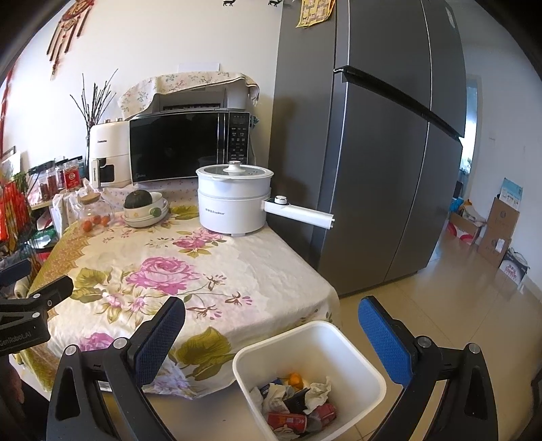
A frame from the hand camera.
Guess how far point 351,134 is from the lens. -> 46.8 cm
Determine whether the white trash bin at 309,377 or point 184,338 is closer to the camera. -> point 184,338
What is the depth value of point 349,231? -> 62.3 cm
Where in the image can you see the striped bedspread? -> The camera can't see the striped bedspread from here.
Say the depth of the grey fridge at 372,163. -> 53.0 cm
